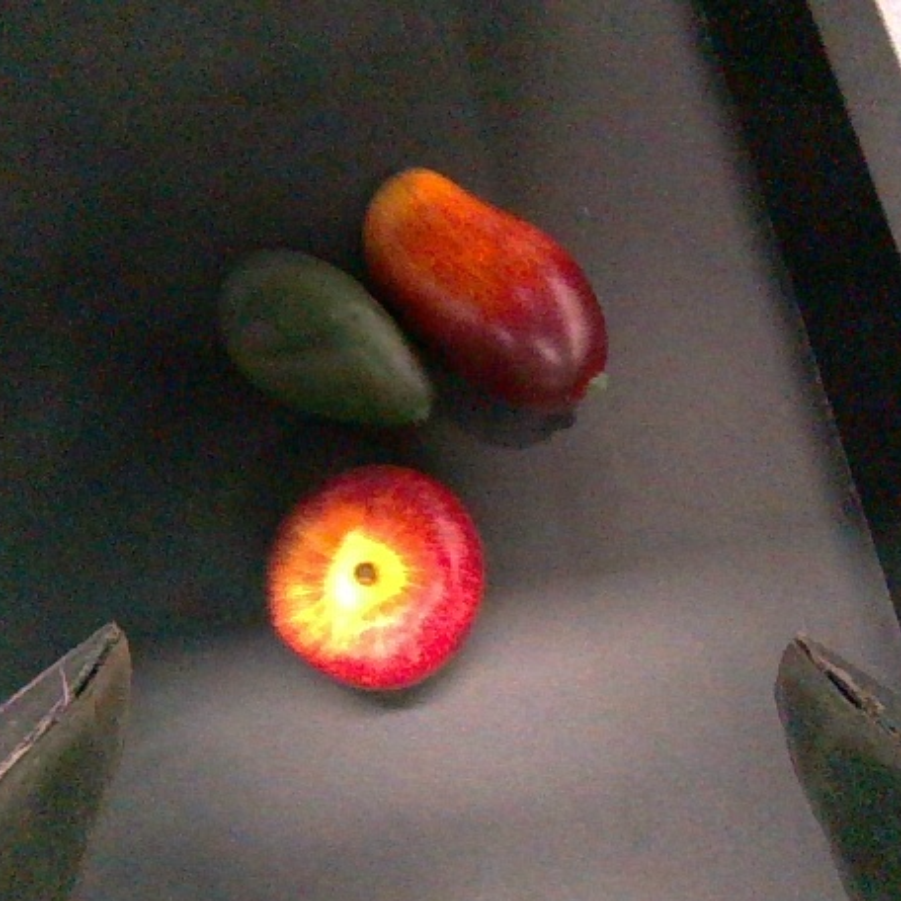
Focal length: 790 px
side offset the apple: 13 mm to the left
side offset the red-orange oblong fruit at (487, 283): 29 mm to the right
side offset the dull green fruit at (325, 342): 33 mm to the left
